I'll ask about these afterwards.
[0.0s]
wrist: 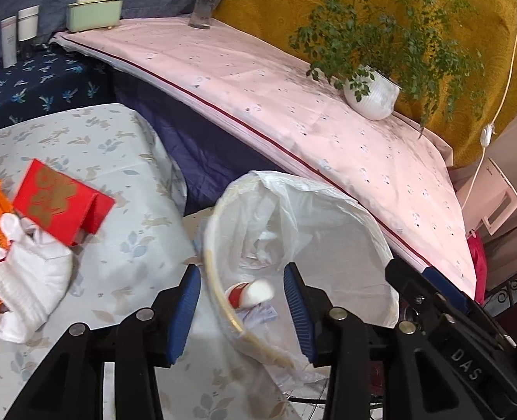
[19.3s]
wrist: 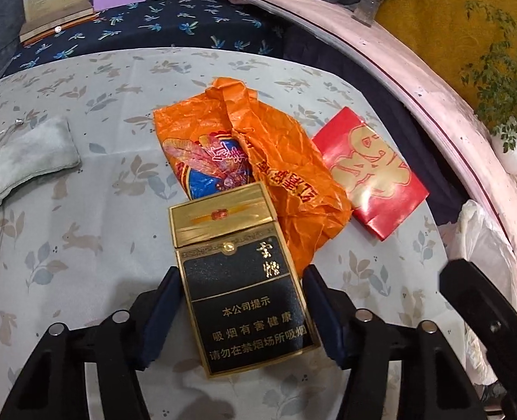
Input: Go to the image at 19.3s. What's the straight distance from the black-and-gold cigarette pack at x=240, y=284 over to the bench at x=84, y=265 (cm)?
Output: 8.4
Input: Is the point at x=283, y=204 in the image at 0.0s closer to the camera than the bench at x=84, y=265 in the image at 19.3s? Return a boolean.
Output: False
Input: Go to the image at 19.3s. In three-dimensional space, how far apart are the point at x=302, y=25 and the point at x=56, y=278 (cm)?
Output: 55.4
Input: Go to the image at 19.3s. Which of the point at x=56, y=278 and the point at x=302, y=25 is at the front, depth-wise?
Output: point at x=56, y=278
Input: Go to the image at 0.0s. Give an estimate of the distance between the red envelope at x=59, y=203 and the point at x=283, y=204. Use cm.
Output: 25.4
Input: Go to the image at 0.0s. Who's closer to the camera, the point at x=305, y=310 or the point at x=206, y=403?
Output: point at x=305, y=310
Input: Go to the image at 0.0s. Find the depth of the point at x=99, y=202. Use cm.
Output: 18.6
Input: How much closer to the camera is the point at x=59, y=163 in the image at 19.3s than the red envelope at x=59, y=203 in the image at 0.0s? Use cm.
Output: 3.1
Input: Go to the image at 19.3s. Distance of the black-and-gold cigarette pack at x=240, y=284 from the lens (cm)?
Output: 10.2
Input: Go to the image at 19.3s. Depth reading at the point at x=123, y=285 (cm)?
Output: 10.2
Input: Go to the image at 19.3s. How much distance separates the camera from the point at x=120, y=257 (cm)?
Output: 10.9
